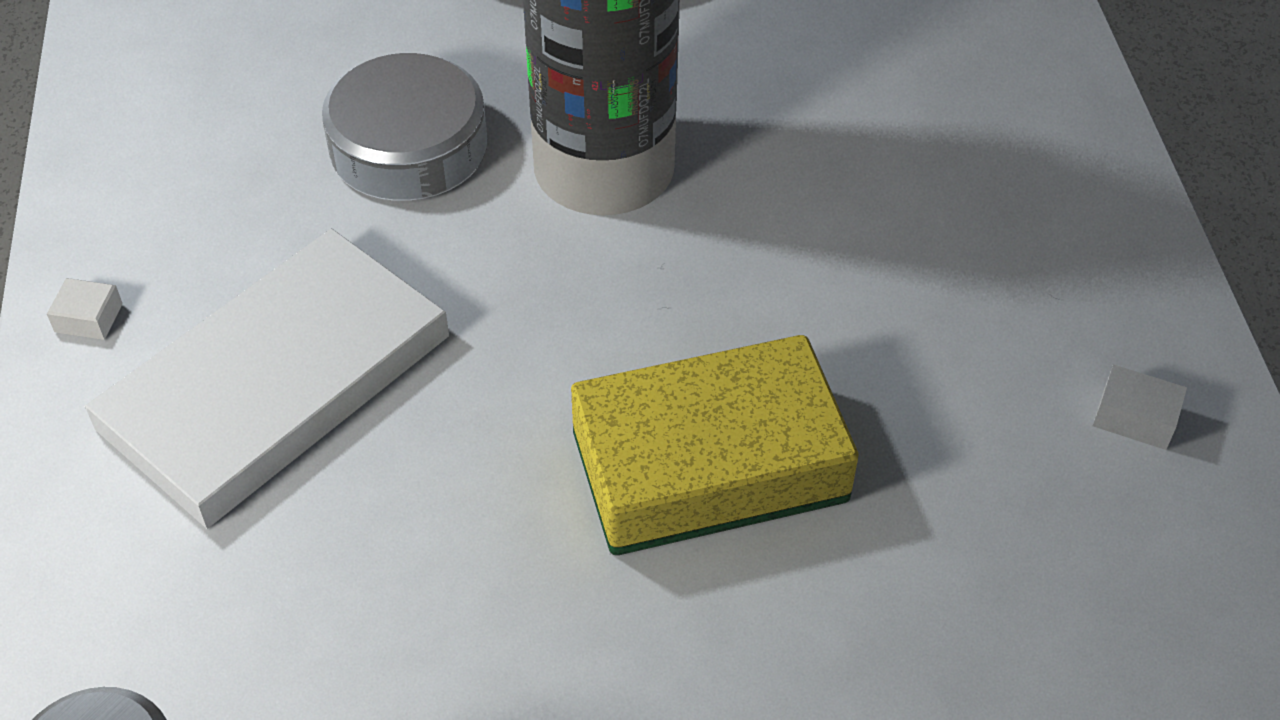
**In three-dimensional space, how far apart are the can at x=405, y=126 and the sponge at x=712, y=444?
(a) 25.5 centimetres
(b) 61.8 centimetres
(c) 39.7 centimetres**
a

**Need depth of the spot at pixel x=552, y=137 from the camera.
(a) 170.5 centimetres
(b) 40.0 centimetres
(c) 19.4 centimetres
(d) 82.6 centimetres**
d

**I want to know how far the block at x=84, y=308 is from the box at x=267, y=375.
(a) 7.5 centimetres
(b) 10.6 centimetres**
b

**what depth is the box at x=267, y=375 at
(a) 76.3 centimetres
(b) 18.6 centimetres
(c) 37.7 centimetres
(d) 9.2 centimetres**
a

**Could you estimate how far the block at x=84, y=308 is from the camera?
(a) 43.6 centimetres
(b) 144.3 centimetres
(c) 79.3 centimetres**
c

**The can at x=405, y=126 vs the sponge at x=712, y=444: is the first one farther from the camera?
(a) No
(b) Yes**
b

